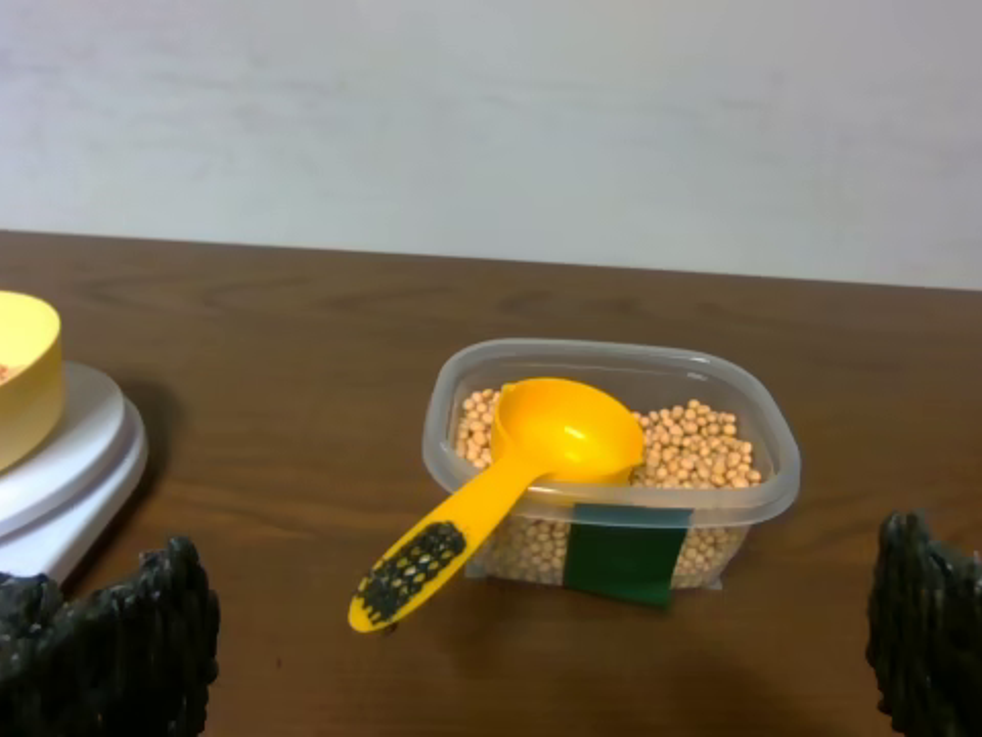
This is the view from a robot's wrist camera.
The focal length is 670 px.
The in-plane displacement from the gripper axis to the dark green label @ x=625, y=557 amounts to 0.040 meters right and 0.117 meters down.
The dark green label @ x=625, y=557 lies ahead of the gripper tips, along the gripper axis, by 0.147 meters.
